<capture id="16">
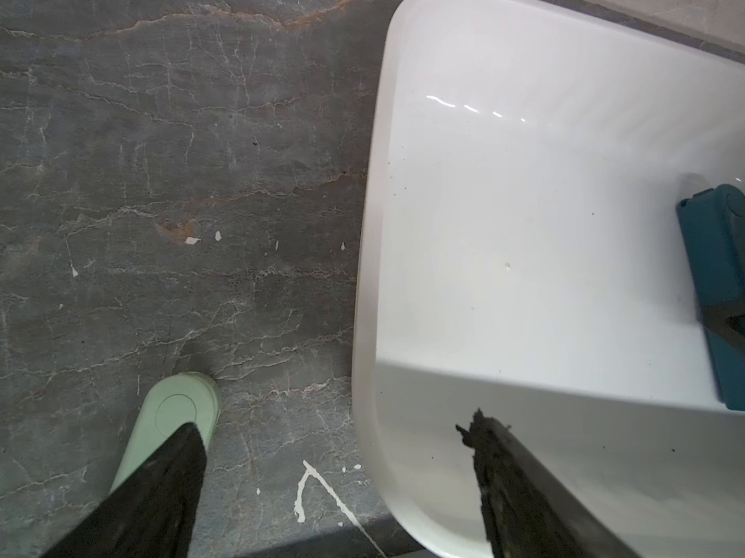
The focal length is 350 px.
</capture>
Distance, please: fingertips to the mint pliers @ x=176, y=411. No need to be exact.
About 9 centimetres from the mint pliers @ x=176, y=411.
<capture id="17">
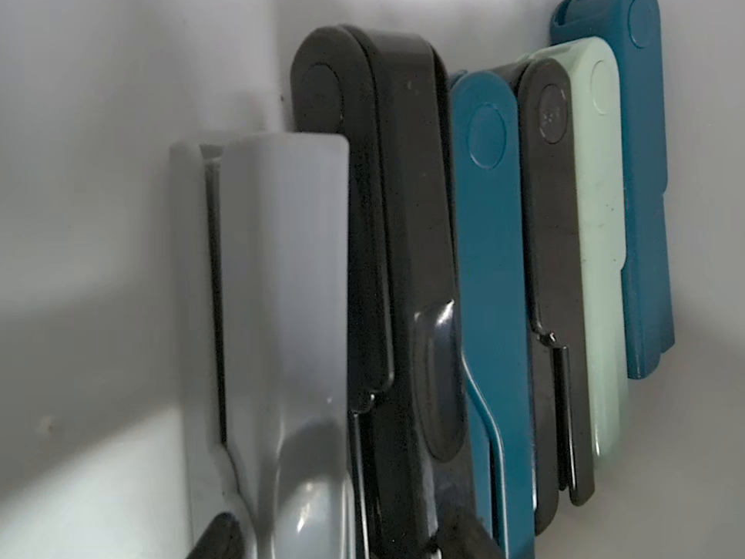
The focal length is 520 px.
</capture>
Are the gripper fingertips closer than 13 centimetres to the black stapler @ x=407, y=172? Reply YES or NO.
YES
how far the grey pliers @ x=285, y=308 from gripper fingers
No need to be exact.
I estimate 4 centimetres.
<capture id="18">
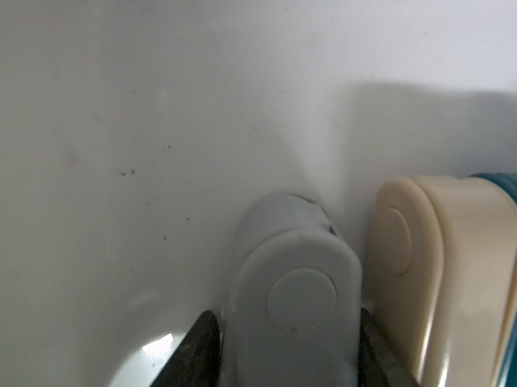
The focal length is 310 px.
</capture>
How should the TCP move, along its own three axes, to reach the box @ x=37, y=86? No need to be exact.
Should be 6 centimetres to the left, 7 centimetres up and 1 centimetre forward.
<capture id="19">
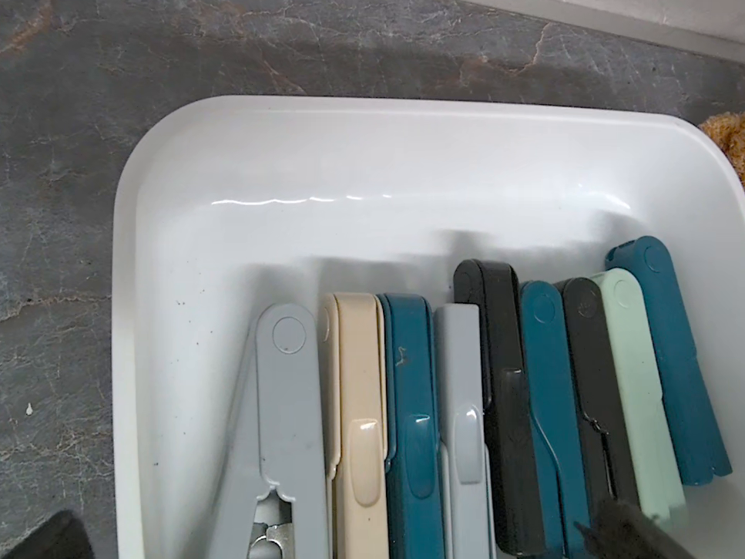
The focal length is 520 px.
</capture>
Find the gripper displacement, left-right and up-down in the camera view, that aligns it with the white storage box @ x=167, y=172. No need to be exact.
8 centimetres to the left and 2 centimetres up, roughly.
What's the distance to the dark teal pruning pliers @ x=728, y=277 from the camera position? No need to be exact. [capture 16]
23 centimetres from the camera.
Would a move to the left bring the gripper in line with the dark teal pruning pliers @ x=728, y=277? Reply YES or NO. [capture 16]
NO
